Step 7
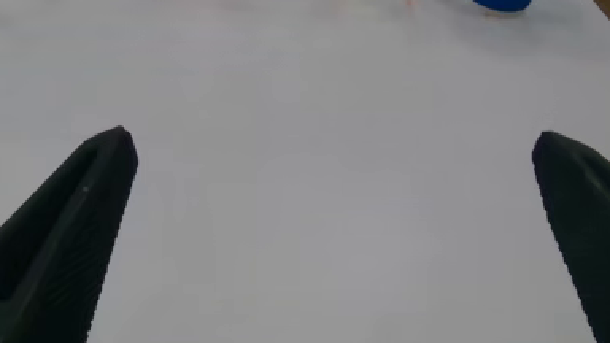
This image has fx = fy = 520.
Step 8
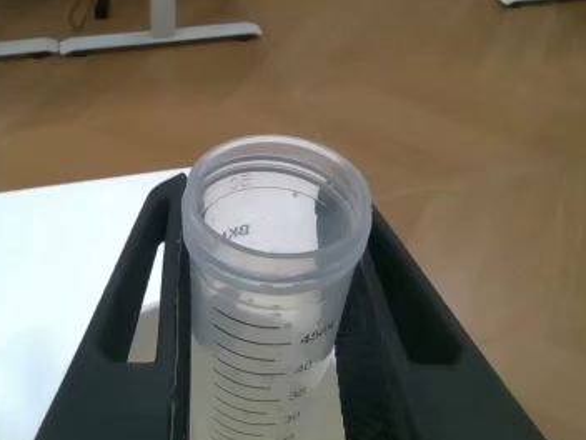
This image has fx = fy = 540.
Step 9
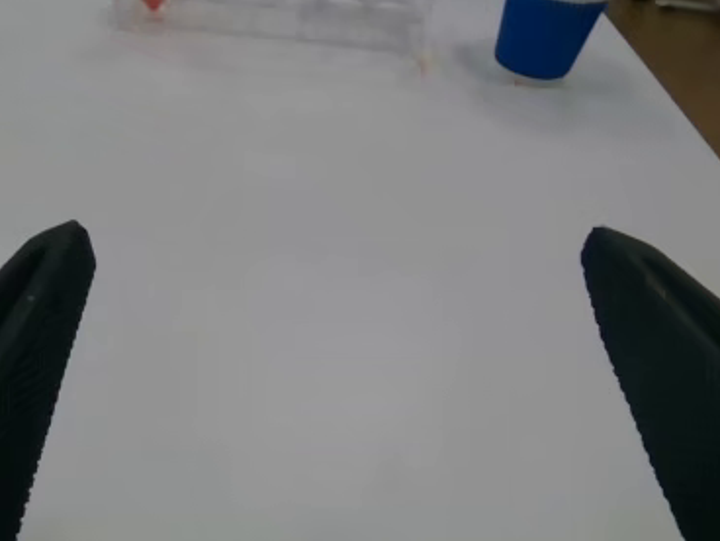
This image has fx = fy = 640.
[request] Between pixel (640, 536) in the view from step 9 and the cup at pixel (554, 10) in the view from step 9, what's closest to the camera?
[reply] Pixel (640, 536) in the view from step 9
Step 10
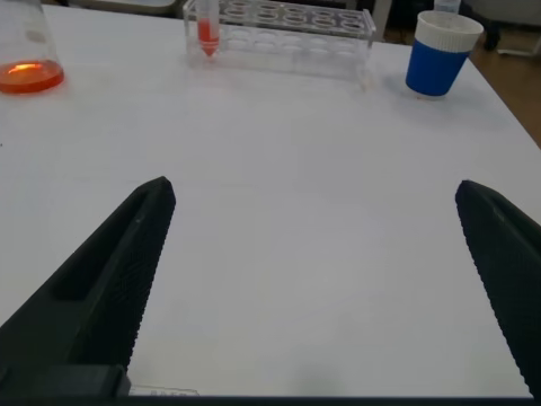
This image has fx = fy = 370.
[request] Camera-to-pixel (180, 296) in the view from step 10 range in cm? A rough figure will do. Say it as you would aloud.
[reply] Twenty-five centimetres
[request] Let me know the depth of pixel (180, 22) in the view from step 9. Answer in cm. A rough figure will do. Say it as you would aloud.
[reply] Forty-nine centimetres
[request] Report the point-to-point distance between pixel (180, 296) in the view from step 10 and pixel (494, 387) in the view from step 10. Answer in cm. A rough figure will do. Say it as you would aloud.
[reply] Twenty-one centimetres
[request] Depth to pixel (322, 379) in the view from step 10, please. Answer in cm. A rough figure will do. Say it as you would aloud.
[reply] Twenty-one centimetres
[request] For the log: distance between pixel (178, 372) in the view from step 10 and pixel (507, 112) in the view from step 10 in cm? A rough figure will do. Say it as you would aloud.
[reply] Fifty centimetres
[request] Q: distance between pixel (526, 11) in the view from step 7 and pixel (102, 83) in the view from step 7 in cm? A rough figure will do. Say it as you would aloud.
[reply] Forty centimetres
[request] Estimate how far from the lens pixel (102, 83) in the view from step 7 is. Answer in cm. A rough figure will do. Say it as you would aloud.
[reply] Thirty-seven centimetres
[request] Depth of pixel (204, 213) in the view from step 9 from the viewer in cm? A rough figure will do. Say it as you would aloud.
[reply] Thirty-four centimetres
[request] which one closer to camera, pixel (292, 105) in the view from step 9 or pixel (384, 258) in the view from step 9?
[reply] Pixel (384, 258) in the view from step 9
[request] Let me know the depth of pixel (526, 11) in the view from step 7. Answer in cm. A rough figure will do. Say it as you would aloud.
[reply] Fifty centimetres
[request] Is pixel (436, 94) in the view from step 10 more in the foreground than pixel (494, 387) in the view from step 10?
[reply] No
